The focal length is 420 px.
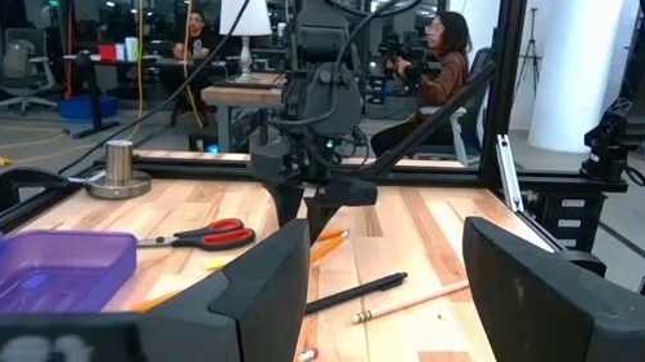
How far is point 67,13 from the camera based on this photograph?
4.214 meters

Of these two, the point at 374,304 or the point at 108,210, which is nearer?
the point at 374,304

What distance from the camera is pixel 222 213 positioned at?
25.61 inches

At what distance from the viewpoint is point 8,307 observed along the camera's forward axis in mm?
420

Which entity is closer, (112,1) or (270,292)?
(270,292)

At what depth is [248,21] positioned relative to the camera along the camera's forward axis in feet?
7.012

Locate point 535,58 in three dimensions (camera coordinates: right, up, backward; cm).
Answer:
(220.8, 126.8, -413.3)

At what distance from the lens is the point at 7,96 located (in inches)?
184.63

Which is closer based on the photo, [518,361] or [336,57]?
[518,361]

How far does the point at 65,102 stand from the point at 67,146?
0.908m

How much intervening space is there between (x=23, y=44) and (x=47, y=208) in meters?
4.901

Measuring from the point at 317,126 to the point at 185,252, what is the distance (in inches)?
9.23

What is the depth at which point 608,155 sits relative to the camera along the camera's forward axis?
778 millimetres

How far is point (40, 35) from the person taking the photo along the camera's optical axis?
4.417m

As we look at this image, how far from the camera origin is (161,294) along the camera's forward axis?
0.450 m

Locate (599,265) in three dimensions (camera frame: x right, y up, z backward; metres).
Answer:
(0.357, -0.110, -0.517)

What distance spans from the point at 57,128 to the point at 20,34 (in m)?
1.218

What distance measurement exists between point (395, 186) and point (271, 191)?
0.320 meters

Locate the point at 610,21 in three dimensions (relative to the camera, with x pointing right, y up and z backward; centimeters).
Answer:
(262.8, 145.8, -355.9)

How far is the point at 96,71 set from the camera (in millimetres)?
3959

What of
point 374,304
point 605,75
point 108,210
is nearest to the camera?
point 374,304

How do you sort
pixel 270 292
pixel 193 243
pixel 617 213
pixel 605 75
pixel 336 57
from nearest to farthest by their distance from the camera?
1. pixel 270 292
2. pixel 336 57
3. pixel 193 243
4. pixel 617 213
5. pixel 605 75

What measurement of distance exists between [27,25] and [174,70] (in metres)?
1.927
